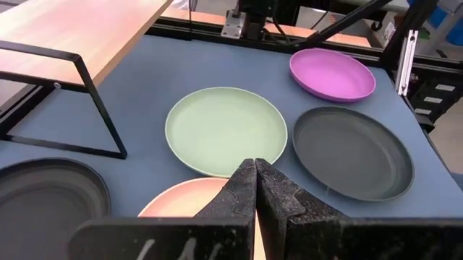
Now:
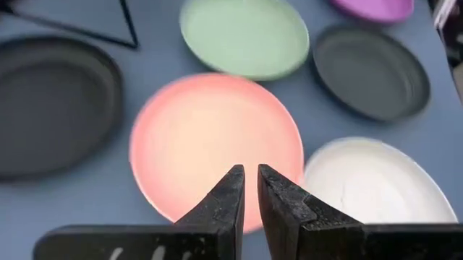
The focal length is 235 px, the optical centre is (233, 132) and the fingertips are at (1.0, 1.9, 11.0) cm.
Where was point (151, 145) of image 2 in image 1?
out of view
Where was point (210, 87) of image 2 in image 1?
[201, 188]
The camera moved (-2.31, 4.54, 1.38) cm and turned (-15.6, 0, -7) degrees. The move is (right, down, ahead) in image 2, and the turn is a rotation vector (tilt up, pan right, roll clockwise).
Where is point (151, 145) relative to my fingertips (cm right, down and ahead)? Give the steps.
Match in image 1: out of view, so can't triangulate
Depth ≈ 26.1 cm
Right of the camera = (x - centre x) × depth / focal length = (151 - 233) × 26.1 / 235 = -9.1 cm
Down from the camera = (y - centre y) × depth / focal length = (145 - 132) × 26.1 / 235 = 1.4 cm
From the fingertips = (right, down, depth) - fingertips = (-9.1, 1.4, 26.1) - (1.0, 1.9, 11.0) = (-10.1, -0.5, 15.1) cm
Would closing now pinch that exact spot? no
